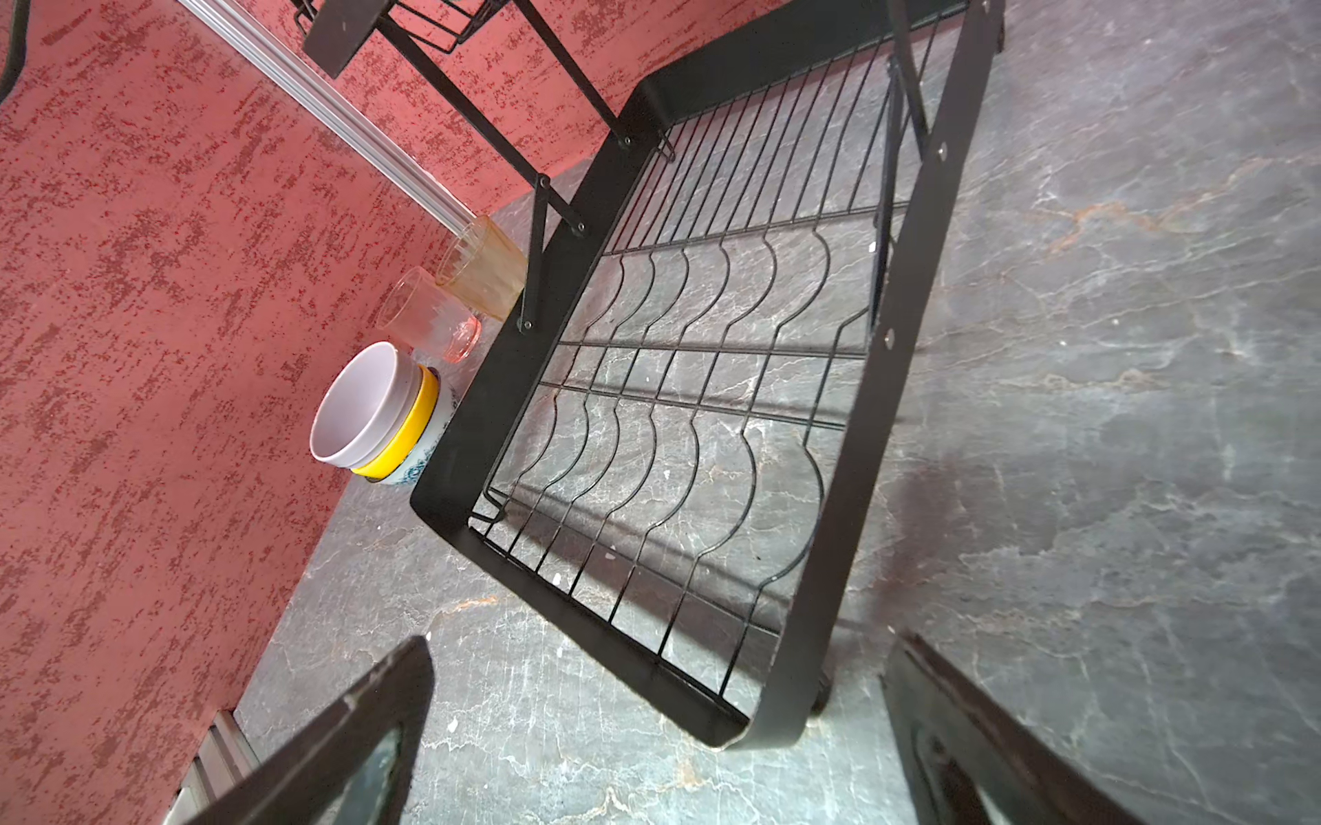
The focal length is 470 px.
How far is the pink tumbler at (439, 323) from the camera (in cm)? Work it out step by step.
Actual span ≈ 11.7 cm
Opposite edges: (389, 295), (476, 344)
Span in pixels = √((476 - 389)² + (344 - 295)²) = 100 px
Distance from the camera = focal length · actual span / span in pixels = 470 · 11.7 / 100 = 55.0 cm
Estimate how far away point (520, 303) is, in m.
0.372
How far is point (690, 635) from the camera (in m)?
0.238
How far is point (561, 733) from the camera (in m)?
0.262
